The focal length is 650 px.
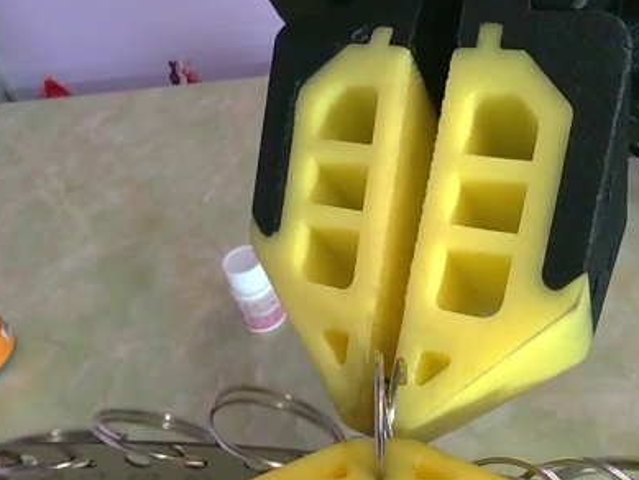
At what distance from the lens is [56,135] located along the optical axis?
0.689 metres

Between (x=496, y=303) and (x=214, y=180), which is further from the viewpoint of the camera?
(x=214, y=180)

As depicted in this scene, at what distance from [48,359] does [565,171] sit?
1.362 ft

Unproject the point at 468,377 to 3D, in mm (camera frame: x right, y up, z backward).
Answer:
(22, -20, -95)

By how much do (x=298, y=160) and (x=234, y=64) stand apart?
0.681 metres

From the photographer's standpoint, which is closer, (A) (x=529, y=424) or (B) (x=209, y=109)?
(A) (x=529, y=424)

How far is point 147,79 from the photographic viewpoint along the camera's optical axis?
0.794 meters

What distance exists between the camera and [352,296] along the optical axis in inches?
4.09

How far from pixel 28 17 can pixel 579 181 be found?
2.661 ft

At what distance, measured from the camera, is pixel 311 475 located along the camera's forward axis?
0.079m

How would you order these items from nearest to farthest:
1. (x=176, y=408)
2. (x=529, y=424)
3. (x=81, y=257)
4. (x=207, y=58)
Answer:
(x=529, y=424) < (x=176, y=408) < (x=81, y=257) < (x=207, y=58)

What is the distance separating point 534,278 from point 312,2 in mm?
75

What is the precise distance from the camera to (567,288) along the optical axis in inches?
3.48

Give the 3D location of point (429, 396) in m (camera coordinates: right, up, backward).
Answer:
(0.017, -0.024, -0.098)

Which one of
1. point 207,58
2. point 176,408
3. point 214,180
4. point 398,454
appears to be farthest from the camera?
point 207,58

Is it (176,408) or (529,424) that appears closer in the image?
(529,424)

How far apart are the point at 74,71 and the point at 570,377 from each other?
0.697 meters

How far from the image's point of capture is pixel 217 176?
0.561 meters

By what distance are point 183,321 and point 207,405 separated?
75 mm

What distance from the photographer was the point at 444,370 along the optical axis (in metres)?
0.097

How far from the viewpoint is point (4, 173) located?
649 mm

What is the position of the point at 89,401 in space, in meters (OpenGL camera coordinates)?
(-0.137, -0.097, -0.399)

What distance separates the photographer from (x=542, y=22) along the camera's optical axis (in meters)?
0.093
